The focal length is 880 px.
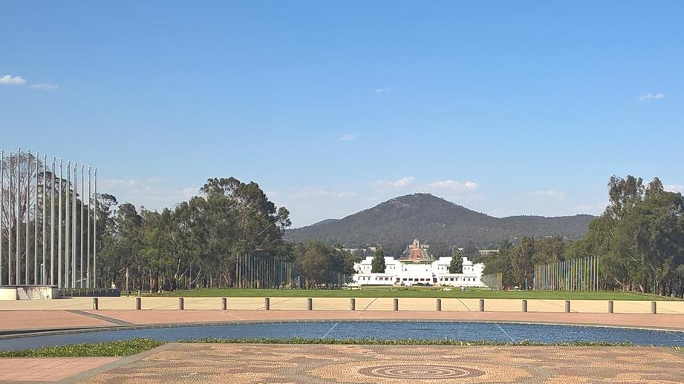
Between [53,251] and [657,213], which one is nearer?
[53,251]

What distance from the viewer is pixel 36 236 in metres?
48.9

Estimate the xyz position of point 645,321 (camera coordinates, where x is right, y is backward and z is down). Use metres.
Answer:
(9.78, -27.42, 4.17)

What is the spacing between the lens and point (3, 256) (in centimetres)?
5890

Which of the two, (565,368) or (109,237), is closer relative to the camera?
(565,368)

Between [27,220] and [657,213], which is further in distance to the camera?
[657,213]

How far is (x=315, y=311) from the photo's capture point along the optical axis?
31.9m

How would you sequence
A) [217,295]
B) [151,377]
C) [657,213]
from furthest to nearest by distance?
1. [657,213]
2. [217,295]
3. [151,377]

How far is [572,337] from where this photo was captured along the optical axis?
22310 millimetres

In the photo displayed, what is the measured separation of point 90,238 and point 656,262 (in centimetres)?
4546

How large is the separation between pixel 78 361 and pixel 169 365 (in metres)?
1.65

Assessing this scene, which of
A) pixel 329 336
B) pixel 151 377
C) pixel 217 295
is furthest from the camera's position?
pixel 217 295

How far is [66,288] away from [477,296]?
22472mm

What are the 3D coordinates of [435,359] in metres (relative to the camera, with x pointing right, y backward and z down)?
(1.75, -16.04, 3.13)

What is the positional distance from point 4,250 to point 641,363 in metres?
53.2

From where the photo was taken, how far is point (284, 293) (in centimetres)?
4985

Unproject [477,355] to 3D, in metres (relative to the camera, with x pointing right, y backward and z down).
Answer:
(2.65, -16.82, 3.21)

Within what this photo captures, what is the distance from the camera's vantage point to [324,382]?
12.9m

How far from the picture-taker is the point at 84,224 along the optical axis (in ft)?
169

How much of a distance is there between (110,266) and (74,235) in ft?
96.8

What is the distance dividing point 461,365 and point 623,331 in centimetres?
1095

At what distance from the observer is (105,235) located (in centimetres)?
7887

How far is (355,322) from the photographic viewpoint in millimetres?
28250
